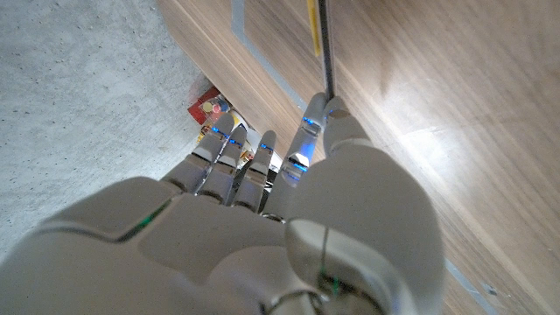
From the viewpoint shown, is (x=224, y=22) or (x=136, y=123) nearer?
(x=224, y=22)

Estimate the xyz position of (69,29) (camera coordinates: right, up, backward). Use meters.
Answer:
(-0.343, 0.204, -0.322)

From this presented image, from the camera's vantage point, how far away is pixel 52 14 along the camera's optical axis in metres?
0.29

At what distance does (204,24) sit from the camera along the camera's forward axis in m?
0.30

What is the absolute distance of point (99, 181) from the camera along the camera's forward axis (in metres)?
0.71

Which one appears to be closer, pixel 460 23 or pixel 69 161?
pixel 460 23

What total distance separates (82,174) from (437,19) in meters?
0.87

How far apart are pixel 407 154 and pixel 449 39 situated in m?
0.10

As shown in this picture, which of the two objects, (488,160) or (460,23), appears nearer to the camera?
(460,23)

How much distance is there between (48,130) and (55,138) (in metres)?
0.03

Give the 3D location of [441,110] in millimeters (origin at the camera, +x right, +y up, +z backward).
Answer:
(112, 32, -131)

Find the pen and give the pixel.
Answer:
[326,45]

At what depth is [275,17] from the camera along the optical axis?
0.18m

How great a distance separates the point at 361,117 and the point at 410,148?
4.9 centimetres

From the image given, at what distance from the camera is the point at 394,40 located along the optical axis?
123 millimetres

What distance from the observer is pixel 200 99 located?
771 millimetres

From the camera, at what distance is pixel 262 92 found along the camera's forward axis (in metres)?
0.31

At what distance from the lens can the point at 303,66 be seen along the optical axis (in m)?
0.20
